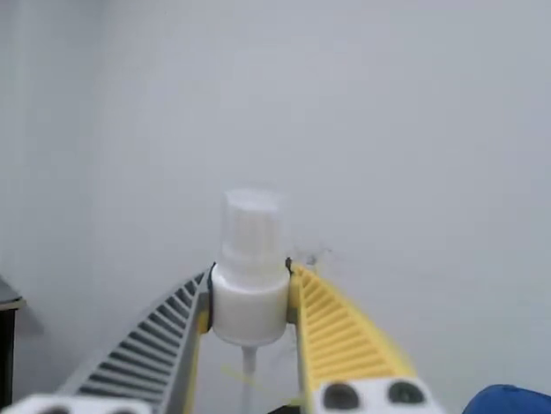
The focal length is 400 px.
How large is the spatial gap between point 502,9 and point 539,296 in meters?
0.305

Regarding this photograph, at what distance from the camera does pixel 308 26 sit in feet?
1.806

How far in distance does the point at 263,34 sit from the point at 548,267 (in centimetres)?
46.6

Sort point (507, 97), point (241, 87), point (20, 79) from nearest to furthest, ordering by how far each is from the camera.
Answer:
point (507, 97) < point (241, 87) < point (20, 79)

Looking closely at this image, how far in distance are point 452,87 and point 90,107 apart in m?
0.676

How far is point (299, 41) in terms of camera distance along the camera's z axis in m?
0.559

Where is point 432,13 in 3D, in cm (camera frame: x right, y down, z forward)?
(18.1, -22.3, 46.7)

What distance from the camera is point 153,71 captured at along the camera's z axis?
707mm

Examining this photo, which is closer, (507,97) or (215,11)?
(507,97)

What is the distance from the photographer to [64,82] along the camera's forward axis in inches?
33.26

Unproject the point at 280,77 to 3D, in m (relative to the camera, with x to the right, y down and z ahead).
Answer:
(0.008, -0.186, 0.576)

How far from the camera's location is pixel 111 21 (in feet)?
2.490

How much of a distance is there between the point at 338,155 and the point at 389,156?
0.067m

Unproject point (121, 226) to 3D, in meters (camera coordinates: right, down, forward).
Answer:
(-0.301, 0.038, 0.779)

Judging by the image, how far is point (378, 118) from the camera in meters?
0.505

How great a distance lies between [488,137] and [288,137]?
25.1cm

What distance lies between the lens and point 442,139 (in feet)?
1.535

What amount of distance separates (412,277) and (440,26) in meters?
0.294

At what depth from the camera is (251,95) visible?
0.604 m

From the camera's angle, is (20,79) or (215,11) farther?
(20,79)

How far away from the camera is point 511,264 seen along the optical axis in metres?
0.439

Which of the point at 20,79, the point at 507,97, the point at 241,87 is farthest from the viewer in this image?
the point at 20,79
